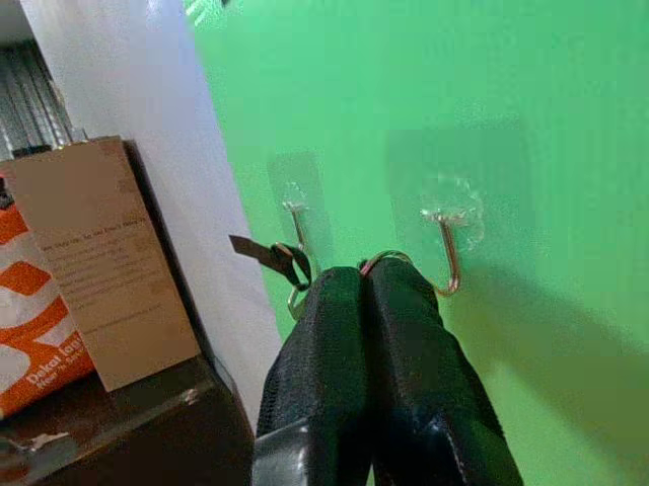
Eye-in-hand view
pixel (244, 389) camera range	60.1 cm
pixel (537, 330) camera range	9.7 cm
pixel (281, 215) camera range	21.5 cm
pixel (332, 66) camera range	13.2 cm
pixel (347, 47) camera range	12.2 cm
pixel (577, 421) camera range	9.6 cm
